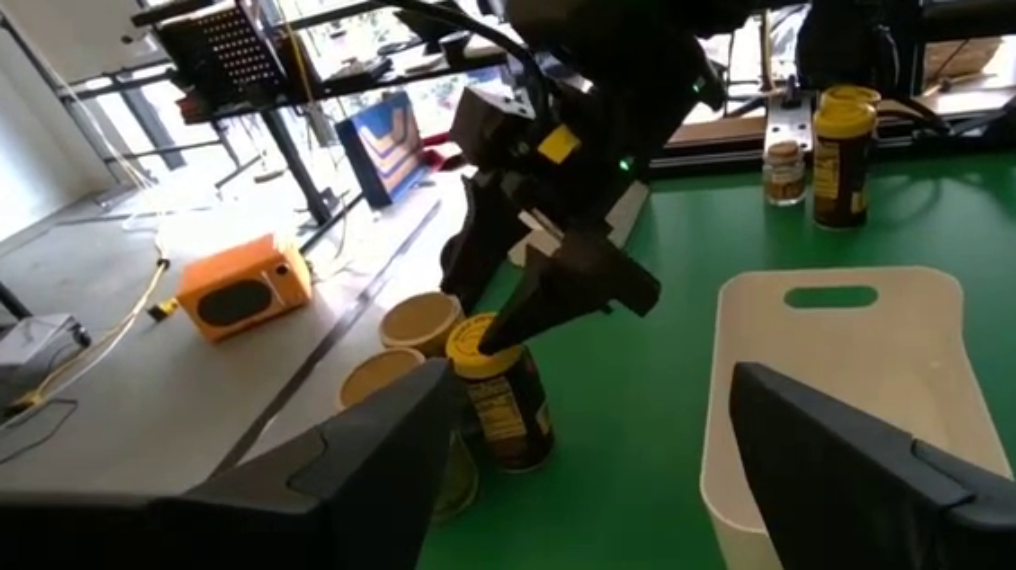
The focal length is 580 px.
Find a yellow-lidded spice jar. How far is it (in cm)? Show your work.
Position in the image: (502, 376)
Edge pixels: (473, 405), (538, 377)
Size in the image = sqrt((538 - 473)^2 + (405 - 377)^2) = 71 px
Real size ≈ 4.6 cm
Distance = focal length * real size / size in the image = 580 * 4.6 / 71 = 37.6 cm
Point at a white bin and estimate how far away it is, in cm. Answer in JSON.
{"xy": [878, 353], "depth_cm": 38.7}
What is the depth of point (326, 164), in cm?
348.9
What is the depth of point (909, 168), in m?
0.602
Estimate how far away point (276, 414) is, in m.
1.935
